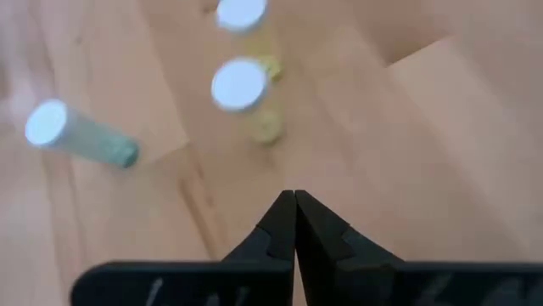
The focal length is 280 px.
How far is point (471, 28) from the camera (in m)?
0.180
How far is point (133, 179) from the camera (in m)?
0.197
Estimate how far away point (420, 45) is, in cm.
18.3
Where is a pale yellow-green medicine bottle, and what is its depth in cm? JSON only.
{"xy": [242, 19], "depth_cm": 14.1}
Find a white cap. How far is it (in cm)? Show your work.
Pixel: (240, 79)
Opposite edges: (211, 85), (266, 85)
Size in the image = 266 - 211 = 55 px
True size ≈ 2.8 cm
Distance = focal length × true size / size in the image = 280 × 2.8 / 55 = 14.3 cm
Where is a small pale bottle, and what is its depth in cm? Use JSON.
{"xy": [59, 128], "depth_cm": 14.4}
